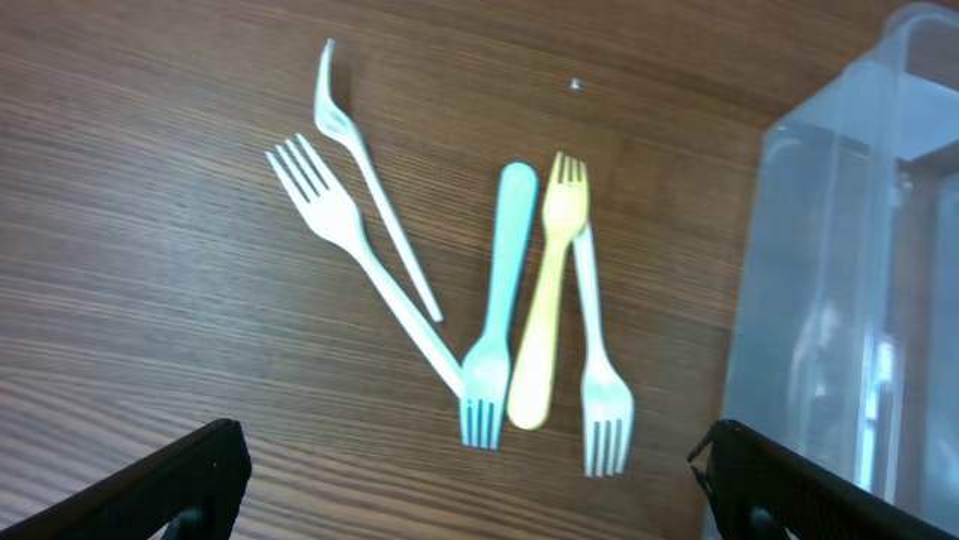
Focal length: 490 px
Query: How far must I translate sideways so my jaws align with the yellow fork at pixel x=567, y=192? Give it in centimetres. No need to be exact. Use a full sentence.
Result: The side-to-side move that centers the gripper on the yellow fork at pixel x=567, y=192 is 5 centimetres to the right.
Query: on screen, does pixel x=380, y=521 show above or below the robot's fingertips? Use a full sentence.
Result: In the image, pixel x=380, y=521 is below the robot's fingertips.
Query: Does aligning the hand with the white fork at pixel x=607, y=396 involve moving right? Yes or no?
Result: Yes
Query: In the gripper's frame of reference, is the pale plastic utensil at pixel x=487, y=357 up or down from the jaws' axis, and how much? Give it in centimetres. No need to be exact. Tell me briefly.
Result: Shift 8 centimetres down.
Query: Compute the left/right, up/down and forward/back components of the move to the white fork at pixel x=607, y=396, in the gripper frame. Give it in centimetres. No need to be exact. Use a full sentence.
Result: It's 7 centimetres to the right, 11 centimetres down and 14 centimetres forward.
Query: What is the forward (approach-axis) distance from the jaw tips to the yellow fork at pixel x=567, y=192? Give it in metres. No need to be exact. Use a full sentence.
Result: For the fingertips to be even with the yellow fork at pixel x=567, y=192, the arm must advance 0.20 metres.
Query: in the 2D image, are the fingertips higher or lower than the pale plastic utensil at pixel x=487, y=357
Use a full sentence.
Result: In the 2D image, the fingertips appear lower than the pale plastic utensil at pixel x=487, y=357.
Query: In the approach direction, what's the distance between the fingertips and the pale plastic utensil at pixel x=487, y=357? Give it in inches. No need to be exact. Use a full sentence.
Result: The along-axis distance from the fingertips to the pale plastic utensil at pixel x=487, y=357 works out to 6 inches.
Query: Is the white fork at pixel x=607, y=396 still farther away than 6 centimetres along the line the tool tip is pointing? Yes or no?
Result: Yes
